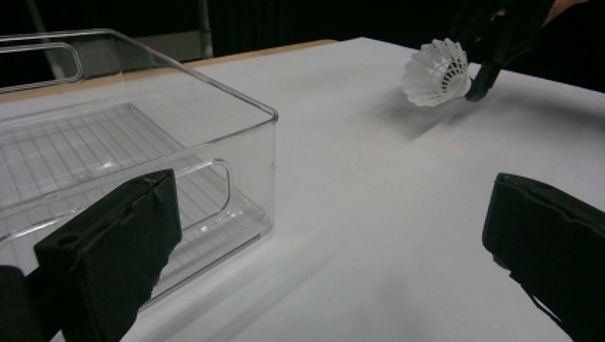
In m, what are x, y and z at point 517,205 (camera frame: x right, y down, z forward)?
(0.053, 0.009, 0.076)

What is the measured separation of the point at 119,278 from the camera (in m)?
0.063

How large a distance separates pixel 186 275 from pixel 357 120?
0.244m

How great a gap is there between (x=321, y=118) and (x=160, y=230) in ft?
0.916

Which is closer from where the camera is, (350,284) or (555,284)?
(555,284)

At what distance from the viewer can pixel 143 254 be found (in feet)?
0.234

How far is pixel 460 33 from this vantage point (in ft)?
1.096

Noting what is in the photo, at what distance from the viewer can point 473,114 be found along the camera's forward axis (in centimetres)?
38.0

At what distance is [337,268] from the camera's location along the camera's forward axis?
7.03 inches

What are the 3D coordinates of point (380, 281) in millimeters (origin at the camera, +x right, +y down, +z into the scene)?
(44, 62, 174)

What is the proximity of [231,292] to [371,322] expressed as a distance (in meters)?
0.073

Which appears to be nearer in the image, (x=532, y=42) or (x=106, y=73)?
(x=532, y=42)

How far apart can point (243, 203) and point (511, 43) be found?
11.81 inches

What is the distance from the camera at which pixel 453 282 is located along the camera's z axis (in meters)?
0.176

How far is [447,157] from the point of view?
290mm

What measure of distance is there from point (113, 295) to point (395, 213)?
191mm

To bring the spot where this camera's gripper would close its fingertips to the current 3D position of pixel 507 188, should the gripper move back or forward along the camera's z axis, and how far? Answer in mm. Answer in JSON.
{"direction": "back", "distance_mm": 34}

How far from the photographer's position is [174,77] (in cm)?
23.1

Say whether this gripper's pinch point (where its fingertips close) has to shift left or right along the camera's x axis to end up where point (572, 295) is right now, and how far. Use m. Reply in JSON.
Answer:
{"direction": "right", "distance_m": 0.047}

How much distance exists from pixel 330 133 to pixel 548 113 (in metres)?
0.312

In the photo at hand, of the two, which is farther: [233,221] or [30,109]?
[30,109]

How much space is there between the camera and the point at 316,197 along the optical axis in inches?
9.06

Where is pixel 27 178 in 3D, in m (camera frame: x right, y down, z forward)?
(-0.204, 0.006, 0.228)

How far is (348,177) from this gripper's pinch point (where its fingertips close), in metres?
0.143

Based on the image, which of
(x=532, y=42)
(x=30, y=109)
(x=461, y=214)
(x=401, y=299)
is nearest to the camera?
(x=401, y=299)

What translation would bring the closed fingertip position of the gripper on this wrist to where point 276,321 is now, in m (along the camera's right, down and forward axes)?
(-0.023, 0.066, 0.037)

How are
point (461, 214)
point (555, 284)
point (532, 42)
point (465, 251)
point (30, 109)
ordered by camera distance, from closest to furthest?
point (555, 284) < point (465, 251) < point (461, 214) < point (532, 42) < point (30, 109)
